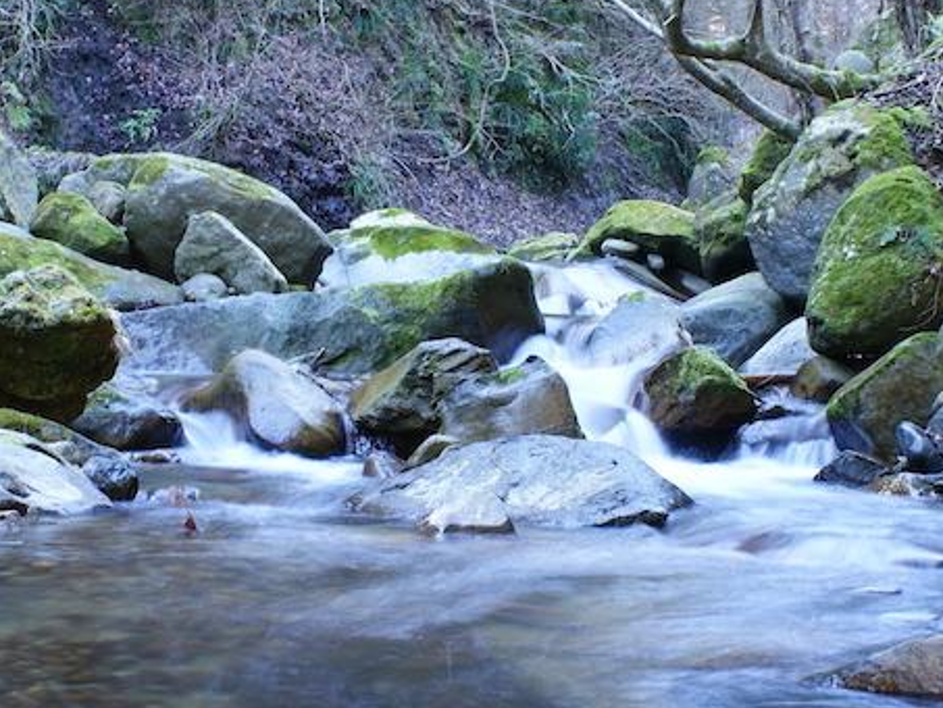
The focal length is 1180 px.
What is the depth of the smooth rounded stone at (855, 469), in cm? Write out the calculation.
Endpoints: (814, 479), (888, 468)
Physical span ~ 39.5 cm
Span in pixels = sqrt((888 - 814)**2 + (479 - 468)**2) = 75 px
Depth = focal length * physical span / span in pixels = 1180 * 39.5 / 75 = 621.5 cm
